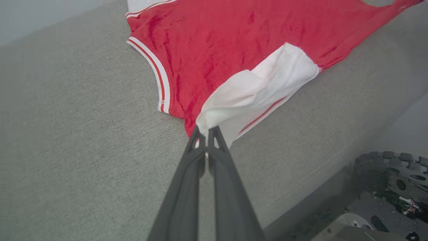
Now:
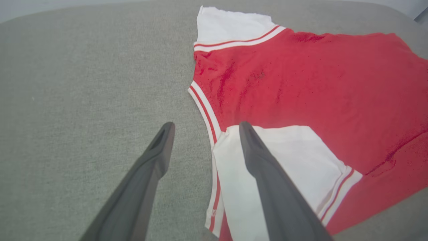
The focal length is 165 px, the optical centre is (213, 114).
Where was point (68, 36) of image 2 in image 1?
[34, 62]
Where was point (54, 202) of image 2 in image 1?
[77, 193]
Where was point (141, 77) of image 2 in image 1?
[113, 75]
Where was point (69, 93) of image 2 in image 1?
[55, 109]
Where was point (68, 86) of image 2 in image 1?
[52, 103]
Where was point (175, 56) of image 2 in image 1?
[136, 49]
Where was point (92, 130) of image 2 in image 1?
[87, 129]
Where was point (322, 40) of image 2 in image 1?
out of view
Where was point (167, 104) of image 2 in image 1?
[143, 89]
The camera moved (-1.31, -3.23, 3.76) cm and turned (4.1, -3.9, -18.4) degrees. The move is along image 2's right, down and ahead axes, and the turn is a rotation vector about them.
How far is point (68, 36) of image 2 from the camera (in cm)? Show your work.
Match in image 1: (34, 62)
Lens distortion: too large to triangulate
Depth ≈ 25.9 cm
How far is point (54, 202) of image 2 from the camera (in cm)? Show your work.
Match in image 1: (77, 193)
Lens distortion: too large to triangulate
Depth ≈ 14.6 cm
